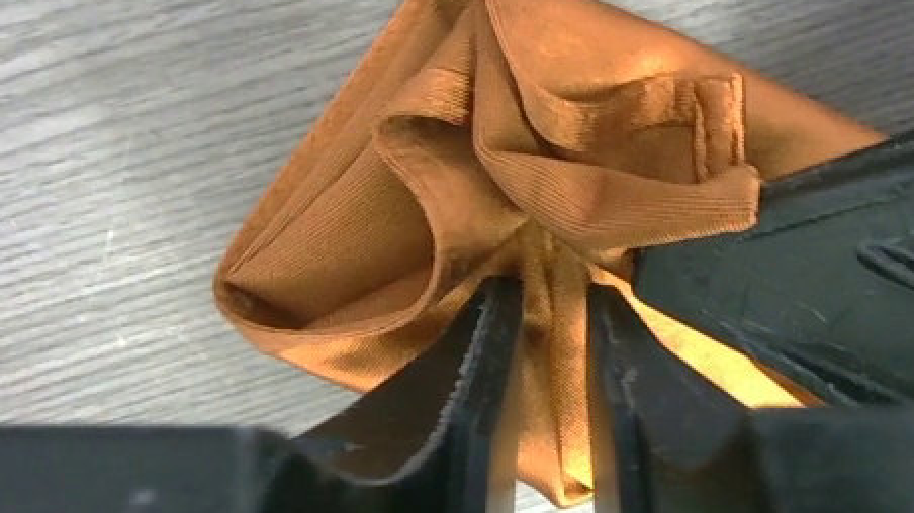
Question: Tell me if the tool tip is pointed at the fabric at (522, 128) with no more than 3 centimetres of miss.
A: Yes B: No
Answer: B

